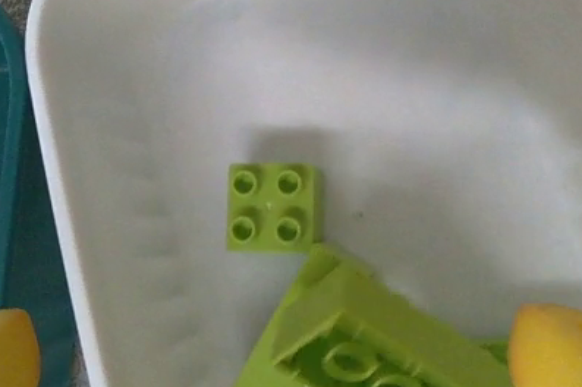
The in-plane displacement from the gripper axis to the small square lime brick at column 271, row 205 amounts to 0.1 centimeters to the right and 4.1 centimeters down.
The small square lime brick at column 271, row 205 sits 10.8 centimeters from the gripper's fingertips.
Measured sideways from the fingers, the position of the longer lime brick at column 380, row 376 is 2.9 centimeters to the right.
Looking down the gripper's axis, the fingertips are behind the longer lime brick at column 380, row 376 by 3.8 centimeters.
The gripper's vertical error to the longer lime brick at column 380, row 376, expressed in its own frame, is 5.4 centimeters down.
